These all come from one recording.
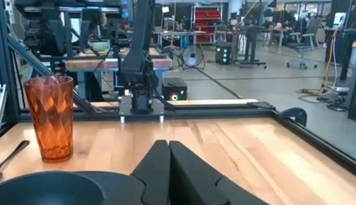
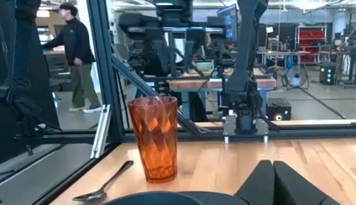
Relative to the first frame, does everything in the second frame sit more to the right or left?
right
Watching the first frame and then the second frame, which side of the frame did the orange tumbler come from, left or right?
left
